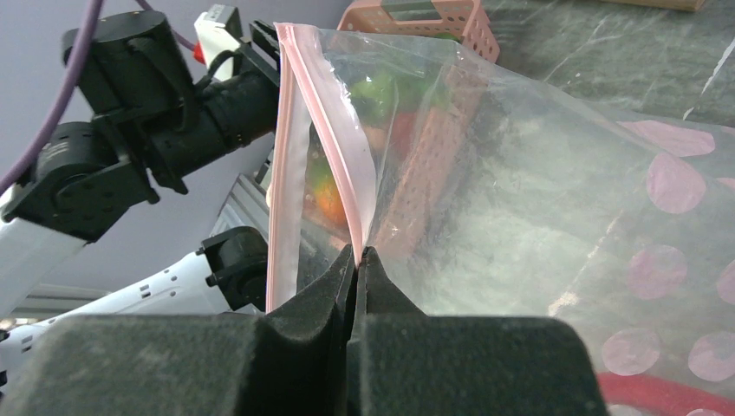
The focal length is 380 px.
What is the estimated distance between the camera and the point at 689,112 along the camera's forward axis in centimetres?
30.7

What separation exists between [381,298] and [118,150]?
272 mm

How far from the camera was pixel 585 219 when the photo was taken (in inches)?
13.62

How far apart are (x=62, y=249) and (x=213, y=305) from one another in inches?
6.00

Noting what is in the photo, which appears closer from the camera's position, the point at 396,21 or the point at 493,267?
the point at 493,267

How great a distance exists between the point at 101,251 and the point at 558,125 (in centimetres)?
71.0

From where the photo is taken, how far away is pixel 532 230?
0.374m

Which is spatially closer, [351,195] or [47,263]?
[351,195]

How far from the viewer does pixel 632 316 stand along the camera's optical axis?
0.993 feet

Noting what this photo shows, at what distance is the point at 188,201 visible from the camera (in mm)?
680

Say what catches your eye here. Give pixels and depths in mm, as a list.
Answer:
- zipper (334,130): 126 mm

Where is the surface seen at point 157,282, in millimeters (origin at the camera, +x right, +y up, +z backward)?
(-228, -81, -393)

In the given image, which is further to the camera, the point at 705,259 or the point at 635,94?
the point at 635,94

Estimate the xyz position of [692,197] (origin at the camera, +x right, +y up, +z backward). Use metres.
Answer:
(0.252, 0.007, -0.294)

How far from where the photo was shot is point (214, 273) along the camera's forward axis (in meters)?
0.400

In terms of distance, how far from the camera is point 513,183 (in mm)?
388

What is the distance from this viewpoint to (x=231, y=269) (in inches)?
15.70

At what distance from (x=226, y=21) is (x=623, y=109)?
378mm
